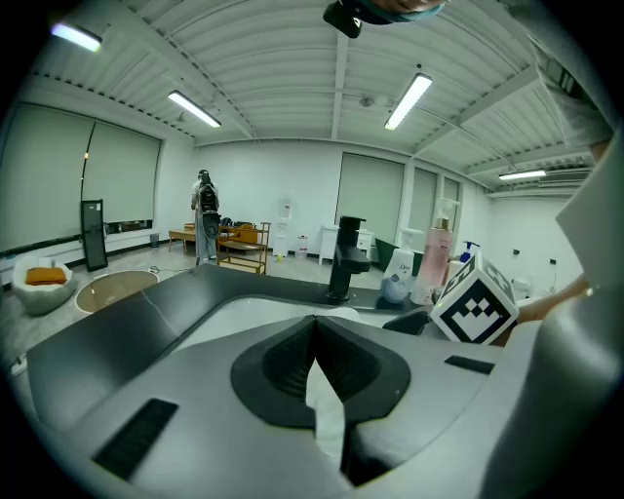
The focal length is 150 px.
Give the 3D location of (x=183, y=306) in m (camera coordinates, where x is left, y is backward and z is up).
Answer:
(0.225, -0.196, -0.108)

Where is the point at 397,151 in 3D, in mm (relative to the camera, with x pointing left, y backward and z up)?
(-1912, -2764, 2125)

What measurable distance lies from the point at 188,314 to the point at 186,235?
10.500ft

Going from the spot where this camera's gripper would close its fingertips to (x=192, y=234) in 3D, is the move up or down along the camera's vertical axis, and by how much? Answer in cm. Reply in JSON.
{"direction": "up", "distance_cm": 25.2}

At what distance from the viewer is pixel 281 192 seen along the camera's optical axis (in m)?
3.283

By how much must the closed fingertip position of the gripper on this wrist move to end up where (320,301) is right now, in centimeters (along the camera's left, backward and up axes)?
(-0.6, -18.3, -6.5)

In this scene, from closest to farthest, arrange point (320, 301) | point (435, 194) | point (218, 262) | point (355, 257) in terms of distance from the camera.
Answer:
1. point (355, 257)
2. point (320, 301)
3. point (218, 262)
4. point (435, 194)

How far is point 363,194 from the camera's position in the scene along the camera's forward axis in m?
3.250

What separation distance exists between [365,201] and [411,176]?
1.345m

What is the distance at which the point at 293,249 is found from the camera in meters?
3.497

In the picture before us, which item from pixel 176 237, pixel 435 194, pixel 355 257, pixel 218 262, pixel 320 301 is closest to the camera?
pixel 355 257

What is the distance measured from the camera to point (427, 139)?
2149 millimetres

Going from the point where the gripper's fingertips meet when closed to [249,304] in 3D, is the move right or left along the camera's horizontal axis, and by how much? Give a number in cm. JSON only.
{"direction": "left", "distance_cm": 13.2}

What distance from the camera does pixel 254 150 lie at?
313.9 centimetres

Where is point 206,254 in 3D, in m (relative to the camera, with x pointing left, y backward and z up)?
(1.906, -2.289, -0.183)

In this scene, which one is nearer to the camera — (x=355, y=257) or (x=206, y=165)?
(x=355, y=257)

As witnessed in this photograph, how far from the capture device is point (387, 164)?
308.7 centimetres

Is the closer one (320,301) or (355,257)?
(355,257)

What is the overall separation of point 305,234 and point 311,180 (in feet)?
4.081

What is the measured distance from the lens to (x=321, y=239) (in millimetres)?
3416

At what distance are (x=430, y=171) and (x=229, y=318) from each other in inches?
180.23

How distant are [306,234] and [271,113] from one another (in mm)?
2689

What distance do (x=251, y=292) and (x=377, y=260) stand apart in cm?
346.8

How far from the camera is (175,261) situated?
2.025 metres

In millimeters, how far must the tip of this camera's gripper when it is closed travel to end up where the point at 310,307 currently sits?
183

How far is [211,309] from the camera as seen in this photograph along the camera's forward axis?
21.3 centimetres

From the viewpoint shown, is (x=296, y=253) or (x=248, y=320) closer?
(x=248, y=320)
